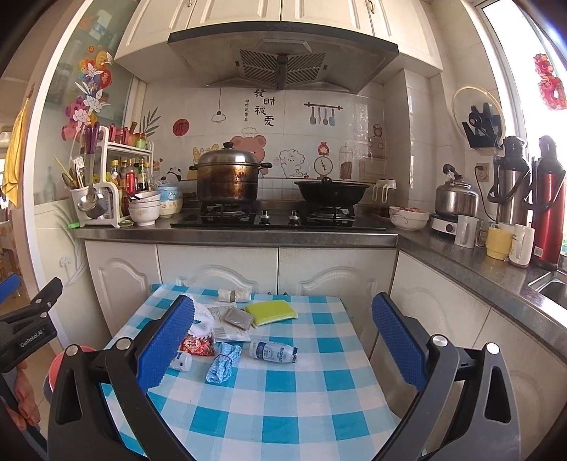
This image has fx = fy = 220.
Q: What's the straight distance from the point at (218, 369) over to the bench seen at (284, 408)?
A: Roughly 13.3 centimeters
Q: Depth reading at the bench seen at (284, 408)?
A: Roughly 28.4 centimeters
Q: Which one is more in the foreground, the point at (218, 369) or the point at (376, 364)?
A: The point at (218, 369)
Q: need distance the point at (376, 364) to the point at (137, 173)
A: Roughly 130.1 centimeters
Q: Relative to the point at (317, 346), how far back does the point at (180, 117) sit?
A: Roughly 56.1 centimeters
